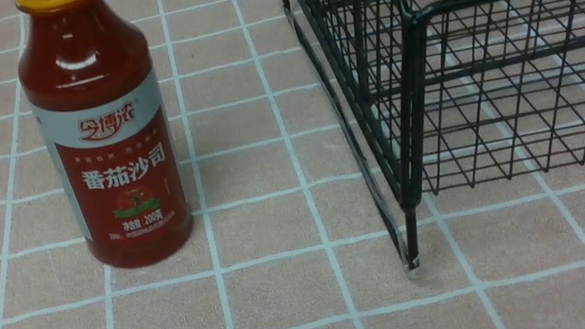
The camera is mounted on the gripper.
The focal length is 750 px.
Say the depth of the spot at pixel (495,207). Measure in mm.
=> approx. 332 mm
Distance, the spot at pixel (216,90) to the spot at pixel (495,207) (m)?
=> approx. 0.169 m
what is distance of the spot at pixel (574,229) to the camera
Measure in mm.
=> approx. 319 mm
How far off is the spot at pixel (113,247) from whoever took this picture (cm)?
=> approx. 31.3 cm
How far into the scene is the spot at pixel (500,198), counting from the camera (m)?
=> approx. 0.336 m
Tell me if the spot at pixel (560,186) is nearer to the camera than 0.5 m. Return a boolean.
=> true
